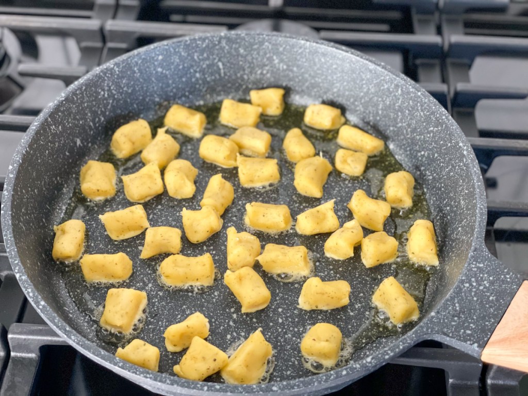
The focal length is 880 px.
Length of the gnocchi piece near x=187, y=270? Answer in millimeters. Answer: 32 mm
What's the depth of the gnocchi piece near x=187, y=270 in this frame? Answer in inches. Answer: 20.0 in
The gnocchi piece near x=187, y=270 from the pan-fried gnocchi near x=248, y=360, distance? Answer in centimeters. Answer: 7.0 cm
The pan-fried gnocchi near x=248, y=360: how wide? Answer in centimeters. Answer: 1.9 cm
